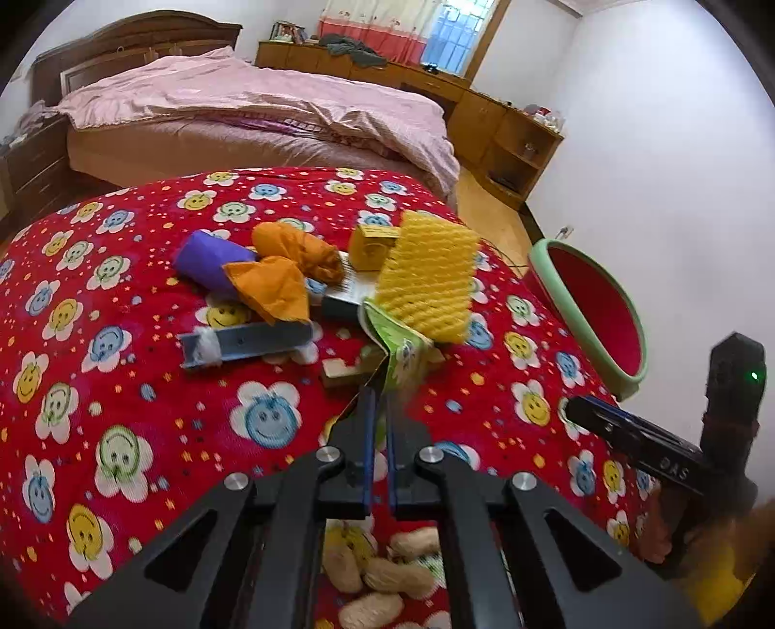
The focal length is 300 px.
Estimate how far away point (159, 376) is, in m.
0.125
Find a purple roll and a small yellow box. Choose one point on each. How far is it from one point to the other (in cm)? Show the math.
Purple roll: at (203, 256), depth ≈ 16.3 cm
Small yellow box: at (369, 245), depth ≈ 18.3 cm
Offset across the image ≈ 10.7 cm
Depth offset = 18.3 - 16.3 = 2.0 cm
Straight-line distance = √(offset across the image² + depth offset²) = √(10.7² + 2.0²) = 10.9 cm
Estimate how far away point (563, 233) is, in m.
1.541
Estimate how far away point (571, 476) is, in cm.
15.9
